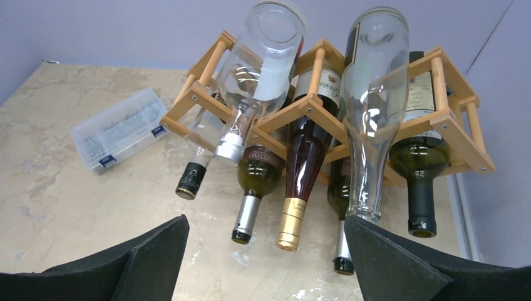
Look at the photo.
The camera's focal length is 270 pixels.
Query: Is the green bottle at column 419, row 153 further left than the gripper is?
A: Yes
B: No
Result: B
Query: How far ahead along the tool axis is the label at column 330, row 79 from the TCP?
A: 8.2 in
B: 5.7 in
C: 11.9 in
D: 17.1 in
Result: C
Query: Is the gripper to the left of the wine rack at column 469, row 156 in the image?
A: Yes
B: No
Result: A
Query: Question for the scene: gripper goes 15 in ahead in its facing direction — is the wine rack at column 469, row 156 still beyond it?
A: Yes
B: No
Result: B
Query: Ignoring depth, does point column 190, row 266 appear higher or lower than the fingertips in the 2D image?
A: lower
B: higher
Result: A
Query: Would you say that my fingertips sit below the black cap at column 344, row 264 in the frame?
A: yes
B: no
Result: B
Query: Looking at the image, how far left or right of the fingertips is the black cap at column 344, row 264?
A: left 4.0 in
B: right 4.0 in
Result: B
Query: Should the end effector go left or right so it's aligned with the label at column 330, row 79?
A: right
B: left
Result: A
